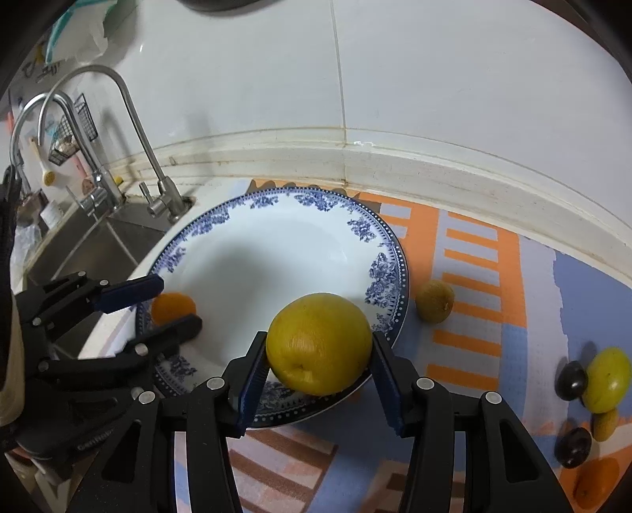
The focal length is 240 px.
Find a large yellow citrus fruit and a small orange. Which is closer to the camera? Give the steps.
Large yellow citrus fruit: pixel (319, 343), depth ≈ 8.9 cm
Small orange: pixel (173, 307), depth ≈ 14.6 cm
Comparison: 8.9 < 14.6
Closer: large yellow citrus fruit
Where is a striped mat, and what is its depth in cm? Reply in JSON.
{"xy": [474, 276], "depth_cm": 16.3}
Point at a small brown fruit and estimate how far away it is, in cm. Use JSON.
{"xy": [435, 302], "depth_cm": 13.5}
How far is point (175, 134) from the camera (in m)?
0.305
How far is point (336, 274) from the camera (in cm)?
17.6
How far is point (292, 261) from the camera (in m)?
0.190
